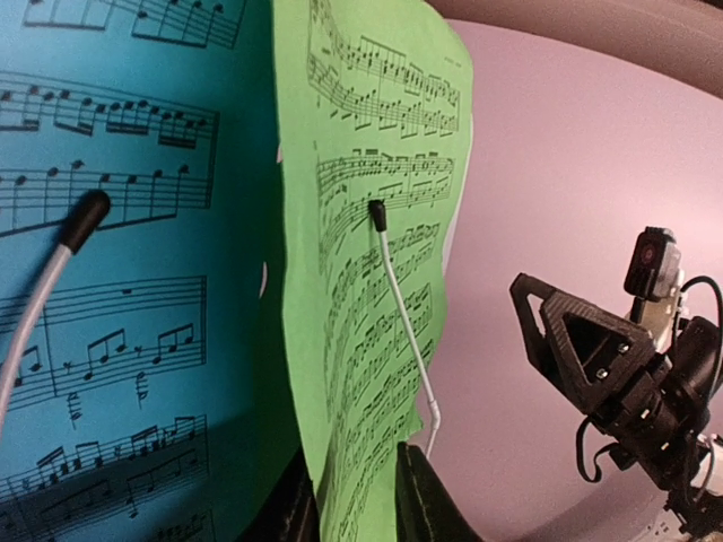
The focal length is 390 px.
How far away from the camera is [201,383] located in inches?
3.72

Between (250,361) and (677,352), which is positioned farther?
(677,352)

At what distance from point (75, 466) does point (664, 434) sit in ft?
1.16

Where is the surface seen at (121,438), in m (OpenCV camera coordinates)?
(-0.057, 0.042, 0.075)

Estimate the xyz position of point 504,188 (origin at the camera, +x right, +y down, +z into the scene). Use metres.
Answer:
(0.246, -0.131, 0.608)

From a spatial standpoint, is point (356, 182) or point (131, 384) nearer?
point (131, 384)

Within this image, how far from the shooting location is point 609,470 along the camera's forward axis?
0.55 m

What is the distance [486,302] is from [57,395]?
2.120ft

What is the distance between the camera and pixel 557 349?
0.20 meters

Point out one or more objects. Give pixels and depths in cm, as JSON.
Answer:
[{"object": "green music sheet", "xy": [373, 136], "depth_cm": 13.8}, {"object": "blue music sheet", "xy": [137, 306], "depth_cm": 7.4}]

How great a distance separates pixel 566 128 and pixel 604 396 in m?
0.51

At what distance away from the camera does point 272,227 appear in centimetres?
10.8

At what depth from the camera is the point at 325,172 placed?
0.336ft

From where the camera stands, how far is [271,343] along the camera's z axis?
11.9cm

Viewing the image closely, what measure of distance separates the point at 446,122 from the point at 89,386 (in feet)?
0.63

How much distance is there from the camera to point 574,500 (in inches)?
22.86

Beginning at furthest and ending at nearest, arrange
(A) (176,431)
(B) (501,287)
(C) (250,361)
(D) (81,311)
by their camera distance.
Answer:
1. (B) (501,287)
2. (C) (250,361)
3. (A) (176,431)
4. (D) (81,311)

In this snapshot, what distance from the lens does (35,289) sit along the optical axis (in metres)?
0.05
